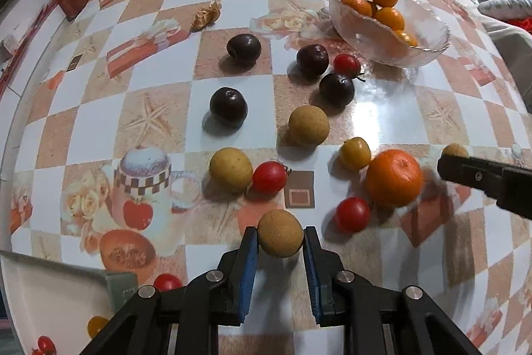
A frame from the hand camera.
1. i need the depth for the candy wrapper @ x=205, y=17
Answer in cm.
17
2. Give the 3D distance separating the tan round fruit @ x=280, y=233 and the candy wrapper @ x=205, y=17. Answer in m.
0.21
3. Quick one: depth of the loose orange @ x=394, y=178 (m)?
0.12
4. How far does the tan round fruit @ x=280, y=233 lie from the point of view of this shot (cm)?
11
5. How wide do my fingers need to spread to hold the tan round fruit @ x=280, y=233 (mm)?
23
